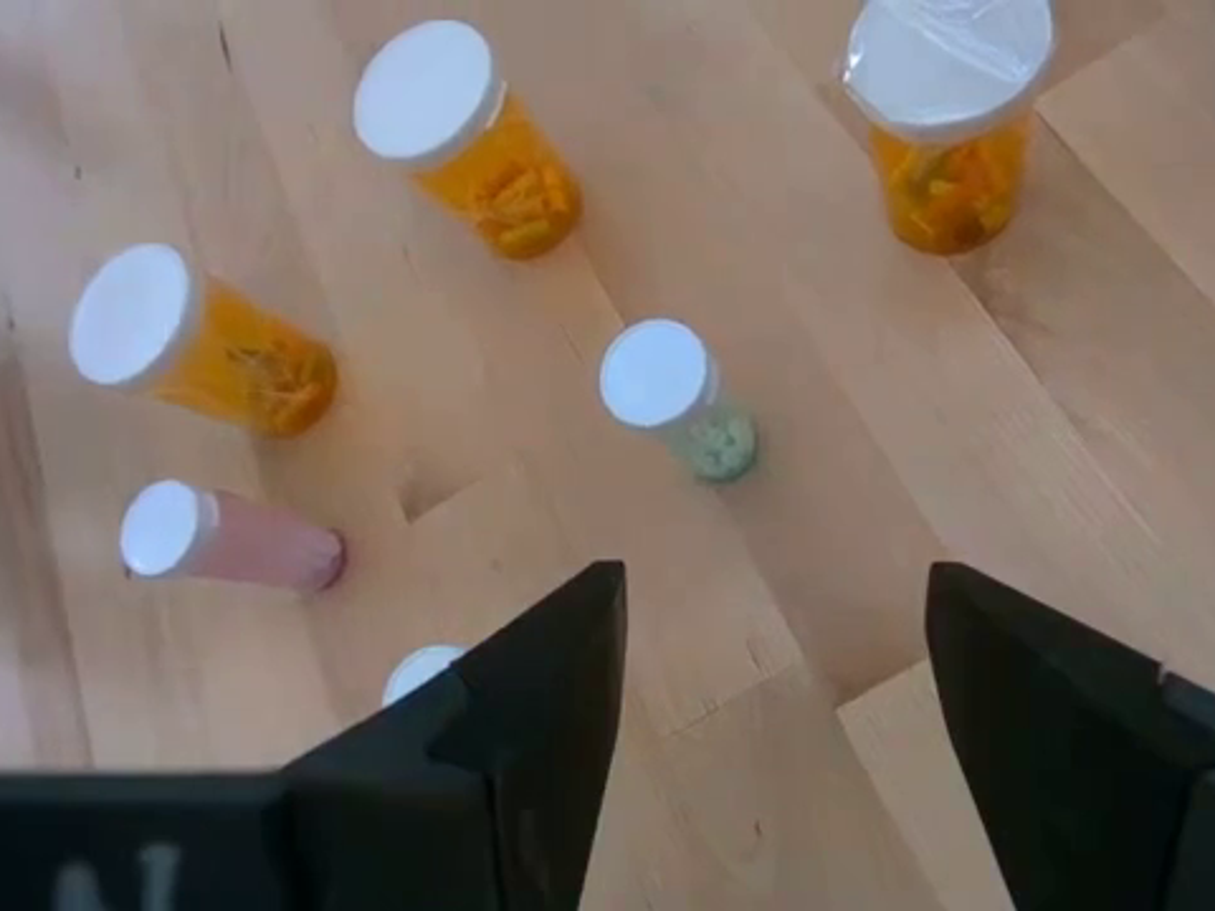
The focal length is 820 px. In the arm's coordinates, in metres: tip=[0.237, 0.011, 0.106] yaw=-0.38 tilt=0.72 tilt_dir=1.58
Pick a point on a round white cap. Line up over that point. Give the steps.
Round white cap: pixel (168, 522)
Where the gripper would land: (884, 647)
Offset right in the picture ≈ -0.180 m
Offset up in the picture ≈ 0.030 m
Picture right, in the arm's axes = (cos(yaw), sin(yaw)) = (cos(-0.38), sin(-0.38)) = (0.929, -0.371)
Picture up, in the arm's axes = (-sin(yaw), cos(yaw)) = (0.371, 0.929)
Move = offset right × picture right + offset up × picture up = -0.180 × (0.929, -0.371) + 0.030 × (0.371, 0.929) = (-0.156, 0.095) m
New position = tip + move = (0.237, 0.011) + (-0.156, 0.095) = (0.081, 0.106) m
Length of the move = √((-0.156)² + 0.095²) = 0.183 m
Lined up already (within 0.02 m)? 0.183 ≥ 0.02, so no
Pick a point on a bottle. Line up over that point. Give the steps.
Bottle: pixel (664, 396)
Where the gripper would land: (884, 647)
Offset right in the picture ≈ -0.039 m
Offset up in the picture ≈ 0.052 m
Picture right, in the arm's axes = (cos(yaw), sin(yaw)) = (cos(-0.38), sin(-0.38)) = (0.929, -0.371)
Picture up, in the arm's axes = (-sin(yaw), cos(yaw)) = (0.371, 0.929)
Move = offset right × picture right + offset up × picture up = -0.039 × (0.929, -0.371) + 0.052 × (0.371, 0.929) = (-0.017, 0.063) m
New position = tip + move = (0.237, 0.011) + (-0.017, 0.063) = (0.220, 0.074) m
Length of the move = √((-0.017)² + 0.063²) = 0.065 m
Lined up already (within 0.02 m)? 0.065 ≥ 0.02, so no
